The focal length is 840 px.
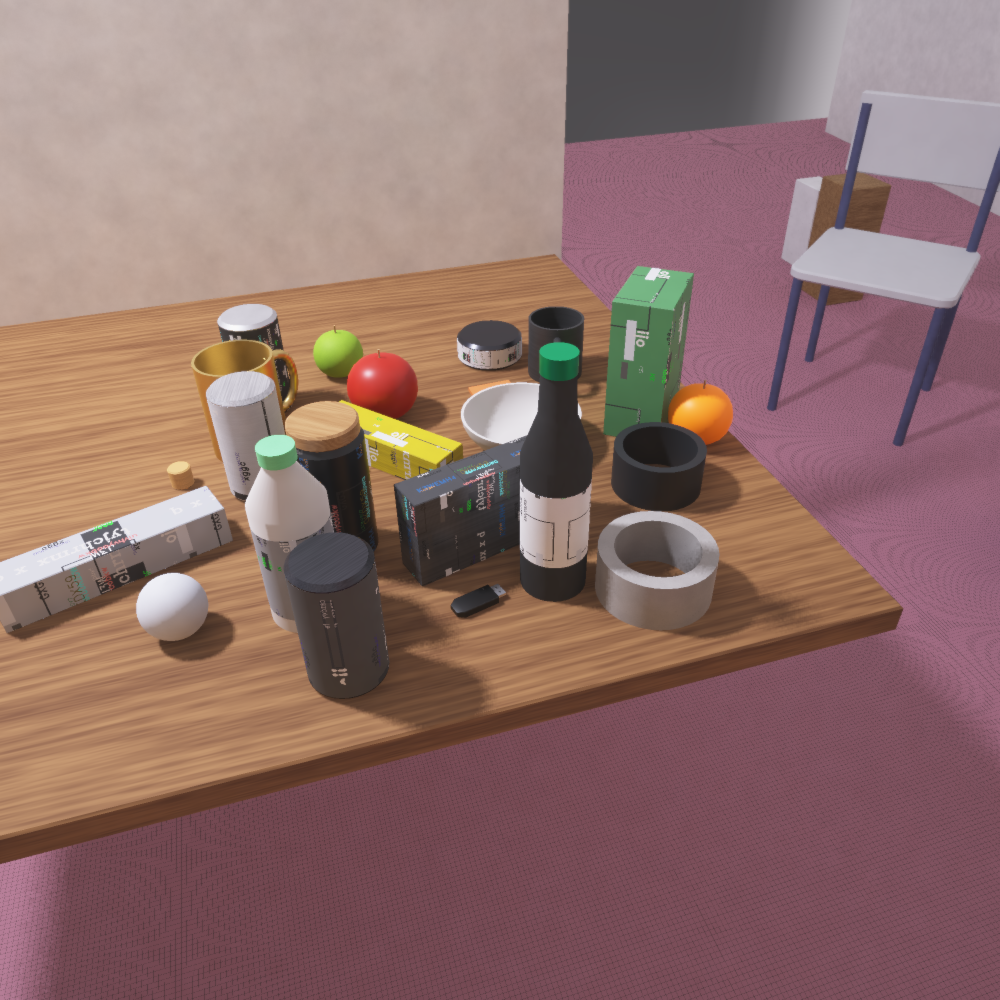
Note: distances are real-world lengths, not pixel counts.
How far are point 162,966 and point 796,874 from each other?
3.438ft

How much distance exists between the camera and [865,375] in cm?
280.6

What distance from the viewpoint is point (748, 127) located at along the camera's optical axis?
214.32 inches

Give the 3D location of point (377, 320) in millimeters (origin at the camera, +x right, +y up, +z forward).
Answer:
(-178, 261, 1218)

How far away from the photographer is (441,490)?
2.381ft

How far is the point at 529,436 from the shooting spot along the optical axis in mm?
672

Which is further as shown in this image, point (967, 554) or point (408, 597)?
point (967, 554)

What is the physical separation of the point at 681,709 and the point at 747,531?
98.4 cm

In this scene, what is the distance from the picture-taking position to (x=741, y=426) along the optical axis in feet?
8.42

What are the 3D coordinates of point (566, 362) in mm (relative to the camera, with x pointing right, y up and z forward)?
(49, 102, 621)

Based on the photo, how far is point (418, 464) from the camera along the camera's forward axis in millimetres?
872

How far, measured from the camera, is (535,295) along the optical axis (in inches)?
50.39

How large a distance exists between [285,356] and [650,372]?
0.41 metres

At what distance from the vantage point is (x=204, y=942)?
1355 millimetres

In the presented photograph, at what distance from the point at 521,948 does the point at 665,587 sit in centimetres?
92.0

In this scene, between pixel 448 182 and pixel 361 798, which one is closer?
pixel 448 182

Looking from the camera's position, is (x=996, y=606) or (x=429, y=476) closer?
(x=429, y=476)

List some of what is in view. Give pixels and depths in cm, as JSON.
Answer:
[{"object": "bottle", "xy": [555, 483], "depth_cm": 66.9}]
